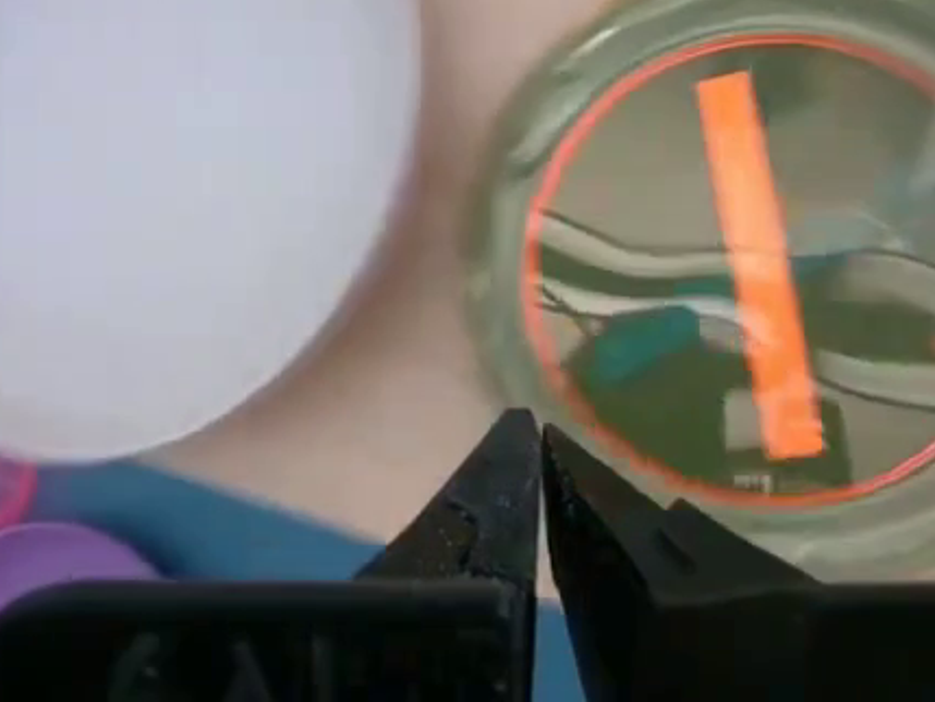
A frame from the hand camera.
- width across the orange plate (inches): 0.5
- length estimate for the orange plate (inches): 3.8
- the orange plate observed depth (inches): 7.0
